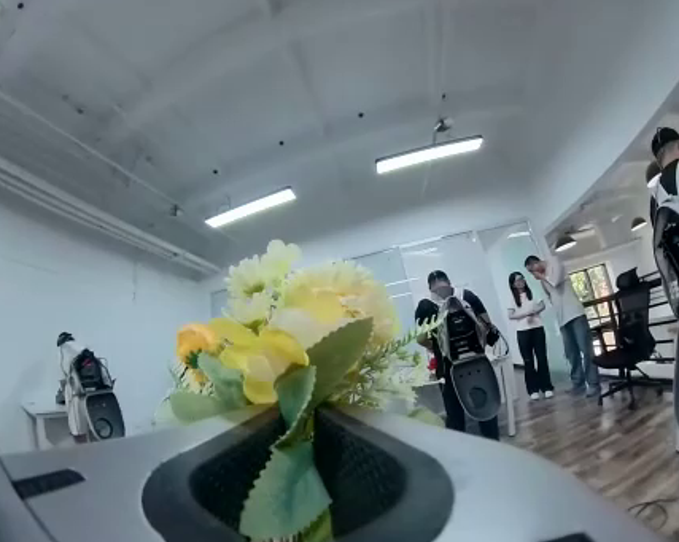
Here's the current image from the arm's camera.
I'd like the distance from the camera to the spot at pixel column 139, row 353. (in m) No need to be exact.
2.6
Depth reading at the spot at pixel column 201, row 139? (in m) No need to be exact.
2.7
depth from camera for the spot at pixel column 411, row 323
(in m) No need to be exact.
3.4
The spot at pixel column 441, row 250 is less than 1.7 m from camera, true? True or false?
false
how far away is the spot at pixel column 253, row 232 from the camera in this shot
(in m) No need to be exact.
4.4
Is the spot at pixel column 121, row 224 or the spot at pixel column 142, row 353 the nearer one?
spot at pixel column 121, row 224
